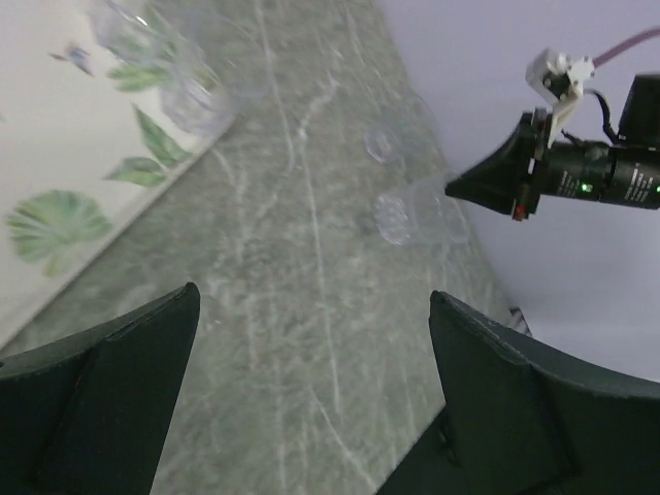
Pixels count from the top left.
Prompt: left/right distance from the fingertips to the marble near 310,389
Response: 1.4 cm left

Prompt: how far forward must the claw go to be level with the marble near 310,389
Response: around 8.0 cm

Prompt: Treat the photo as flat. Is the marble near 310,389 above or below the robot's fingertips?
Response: below

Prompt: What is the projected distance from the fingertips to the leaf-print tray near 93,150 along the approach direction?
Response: around 20.4 cm

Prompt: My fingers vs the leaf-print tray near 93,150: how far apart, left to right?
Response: 20.1 cm left

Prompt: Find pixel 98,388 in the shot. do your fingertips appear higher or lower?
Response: higher

